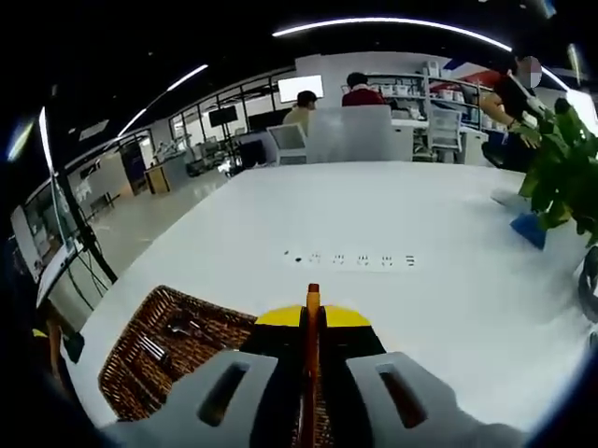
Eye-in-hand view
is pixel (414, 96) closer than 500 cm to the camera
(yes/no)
Yes
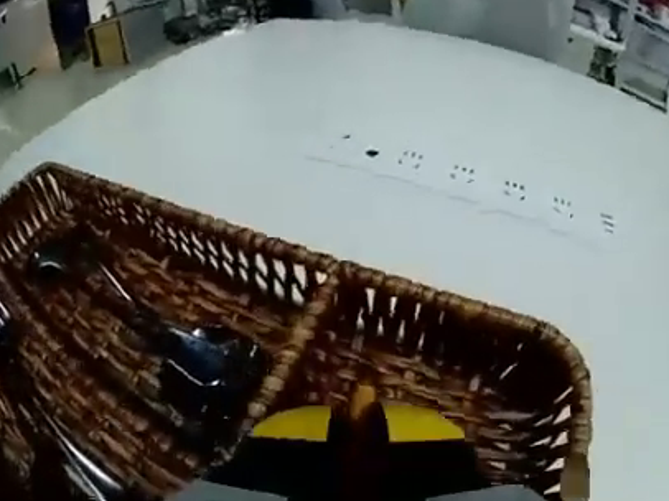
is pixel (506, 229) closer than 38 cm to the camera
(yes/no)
Yes
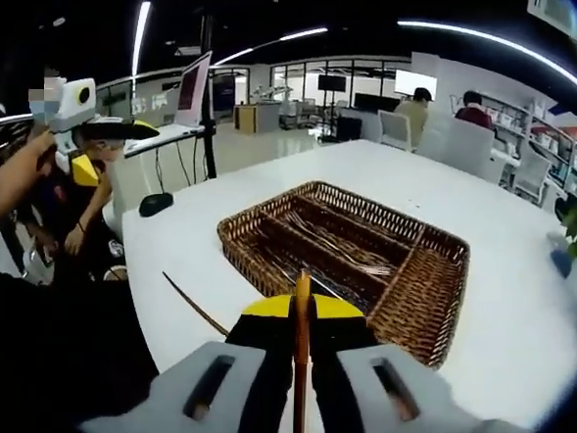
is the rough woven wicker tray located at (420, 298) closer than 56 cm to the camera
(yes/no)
Yes
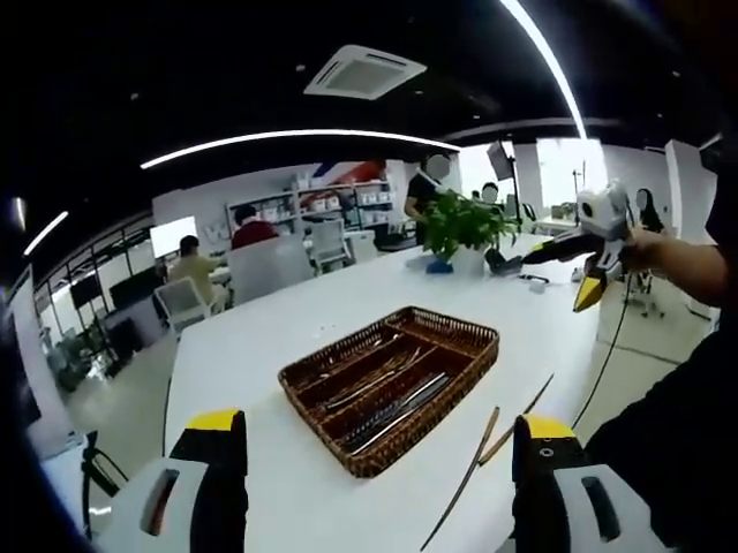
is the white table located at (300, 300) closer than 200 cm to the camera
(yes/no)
Yes
